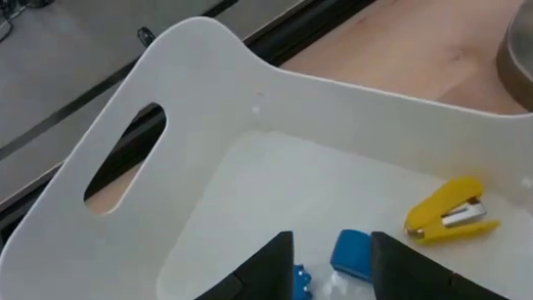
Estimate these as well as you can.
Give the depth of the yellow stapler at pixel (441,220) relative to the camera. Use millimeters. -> 153 millimeters
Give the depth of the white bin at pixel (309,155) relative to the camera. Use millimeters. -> 197 millimeters
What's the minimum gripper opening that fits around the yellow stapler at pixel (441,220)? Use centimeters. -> 2.3 centimeters
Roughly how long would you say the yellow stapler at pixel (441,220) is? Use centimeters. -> 3.8 centimeters
